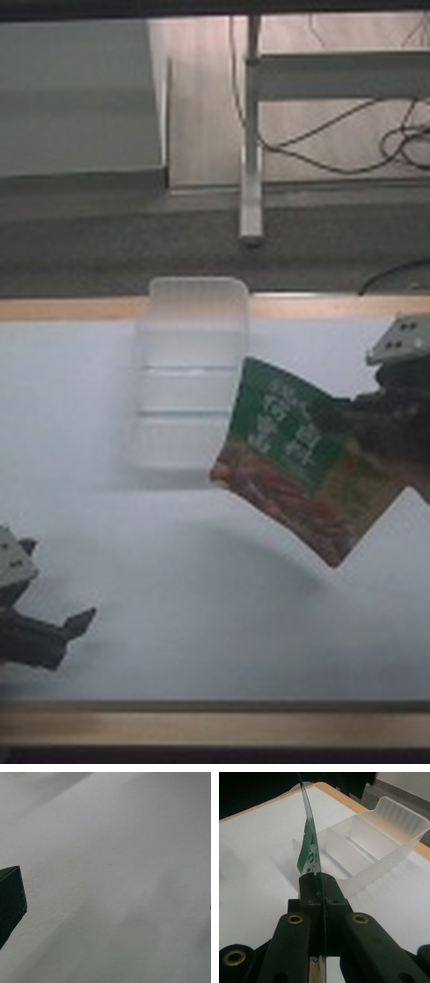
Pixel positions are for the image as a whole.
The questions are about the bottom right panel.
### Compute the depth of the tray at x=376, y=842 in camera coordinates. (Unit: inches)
17.1 inches

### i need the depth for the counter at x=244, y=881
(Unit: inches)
14.7 inches

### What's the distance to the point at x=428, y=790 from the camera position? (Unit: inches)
64.1 inches

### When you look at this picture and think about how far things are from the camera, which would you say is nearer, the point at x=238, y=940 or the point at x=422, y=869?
the point at x=238, y=940

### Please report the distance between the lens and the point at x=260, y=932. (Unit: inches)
12.4 inches

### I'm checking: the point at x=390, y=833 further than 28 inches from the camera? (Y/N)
N

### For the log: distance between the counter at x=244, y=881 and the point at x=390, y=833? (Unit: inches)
13.3 inches

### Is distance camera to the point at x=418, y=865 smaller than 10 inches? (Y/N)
N

